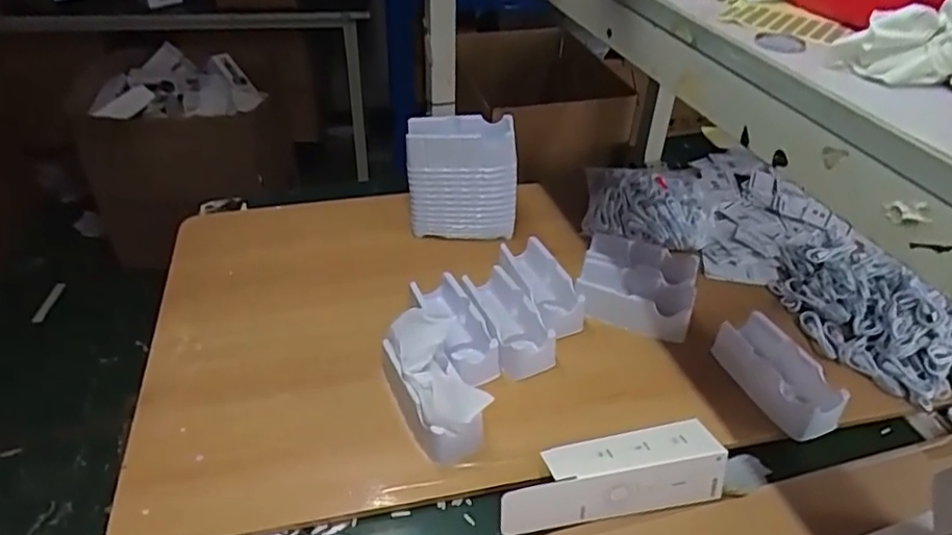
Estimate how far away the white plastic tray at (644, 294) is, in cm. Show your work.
Edges: (581, 271), (694, 301)
Actual size ≈ 17.5 cm
Apparent size = √((694 - 581)² + (301 - 271)²) = 117 px
Focal length ≈ 630 px
Depth = focal length × actual size / apparent size = 630 × 17.5 / 117 = 94.2 cm
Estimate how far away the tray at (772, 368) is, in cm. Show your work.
Edges: (725, 321), (833, 430)
Actual size ≈ 19.7 cm
Apparent size = √((833 - 725)² + (430 - 321)²) = 153 px
Depth = focal length × actual size / apparent size = 630 × 19.7 / 153 = 81.1 cm
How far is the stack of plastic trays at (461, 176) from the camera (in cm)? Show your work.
Edges: (461, 115), (461, 239)
Actual size ≈ 19.6 cm
Apparent size = 239 - 115 = 124 px
Depth = focal length × actual size / apparent size = 630 × 19.6 / 124 = 99.6 cm
